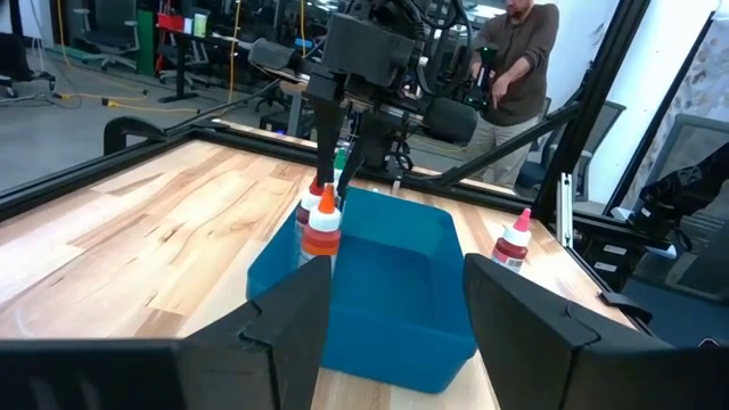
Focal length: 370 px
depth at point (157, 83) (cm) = 444.4
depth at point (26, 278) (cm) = 31.2
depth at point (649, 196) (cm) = 77.9
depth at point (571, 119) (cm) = 70.0
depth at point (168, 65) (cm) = 466.9
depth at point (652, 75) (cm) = 286.8
